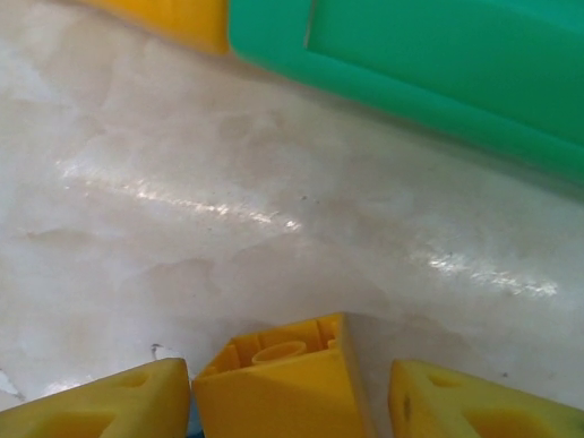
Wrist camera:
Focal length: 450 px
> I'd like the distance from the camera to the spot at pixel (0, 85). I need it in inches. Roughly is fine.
5 inches
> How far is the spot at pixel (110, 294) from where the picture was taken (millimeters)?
126 millimeters
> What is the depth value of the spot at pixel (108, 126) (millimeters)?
125 millimeters
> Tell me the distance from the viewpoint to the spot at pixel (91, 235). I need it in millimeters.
126 millimeters
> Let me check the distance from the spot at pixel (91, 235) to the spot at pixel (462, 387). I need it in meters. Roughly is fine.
0.10 meters
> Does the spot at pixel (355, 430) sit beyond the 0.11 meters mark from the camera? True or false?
False
